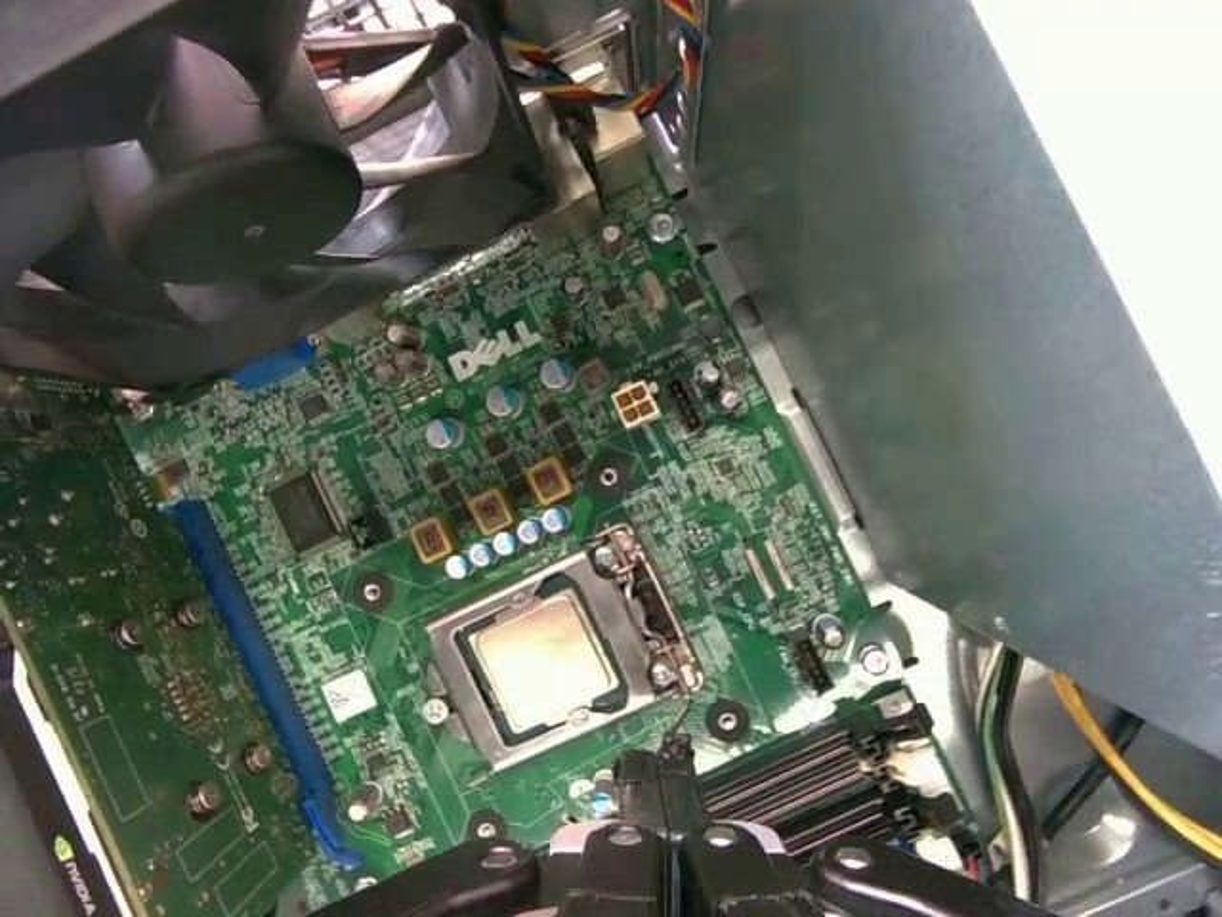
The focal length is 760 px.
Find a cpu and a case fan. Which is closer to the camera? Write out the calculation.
Cpu: pixel (543, 660), depth ≈ 20.8 cm
Case fan: pixel (230, 190), depth ≈ 10.6 cm
Comparison: 10.6 < 20.8
Answer: case fan
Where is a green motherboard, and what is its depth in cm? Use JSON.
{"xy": [573, 442], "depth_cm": 21.2}
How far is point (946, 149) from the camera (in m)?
0.083
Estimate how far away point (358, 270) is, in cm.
16.1
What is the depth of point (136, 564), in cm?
18.5
